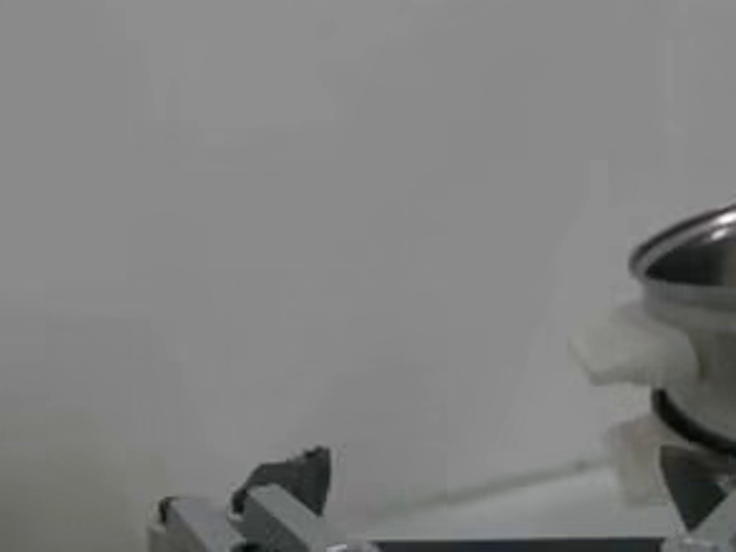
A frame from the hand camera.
Pixel (257, 36) sits 69.0 centimetres from the camera.
Seen from the camera, pixel (280, 161) lies at a depth of 70.6 centimetres.
Pixel (362, 410) sits 73.5 centimetres from the camera.
The camera's distance to pixel (719, 410) comes out to 32.8 centimetres.
